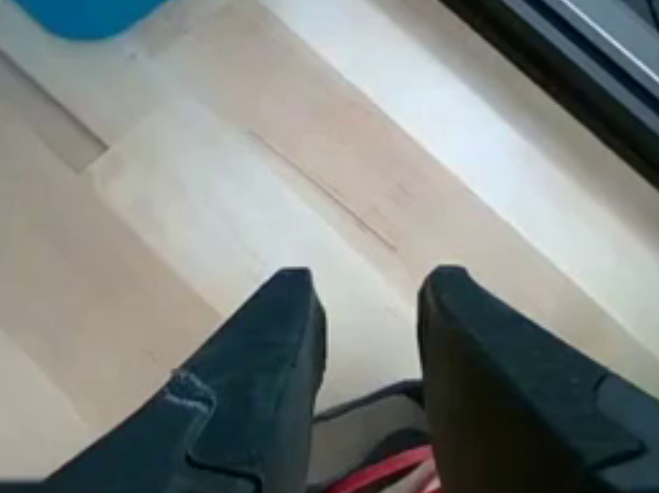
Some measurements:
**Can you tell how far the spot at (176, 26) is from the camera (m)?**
That's 0.259 meters.

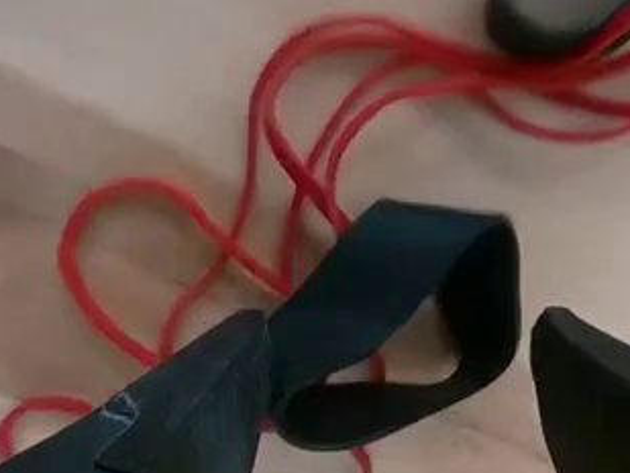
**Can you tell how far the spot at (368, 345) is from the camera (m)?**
That's 0.114 meters.

